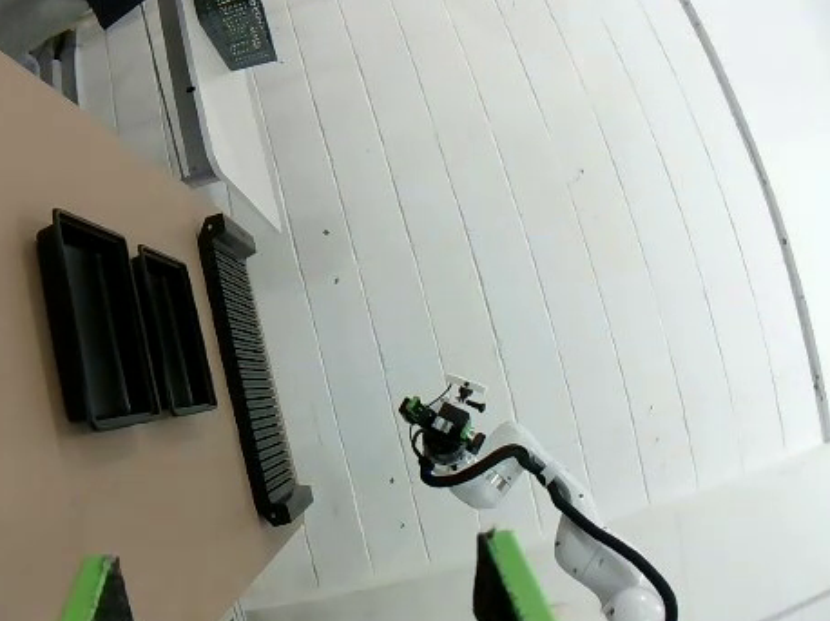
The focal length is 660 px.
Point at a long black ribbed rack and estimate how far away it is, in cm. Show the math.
Location: (223, 243)
Opposite edges: (218, 216), (288, 522)
Size in pixels = sqrt((288 - 218)**2 + (522 - 216)**2) = 314 px
Actual size ~ 46.8 cm
Distance = focal length * actual size / size in pixels = 660 * 46.8 / 314 = 98.4 cm
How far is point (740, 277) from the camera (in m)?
1.880
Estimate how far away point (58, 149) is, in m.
0.586
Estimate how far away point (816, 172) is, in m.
1.822
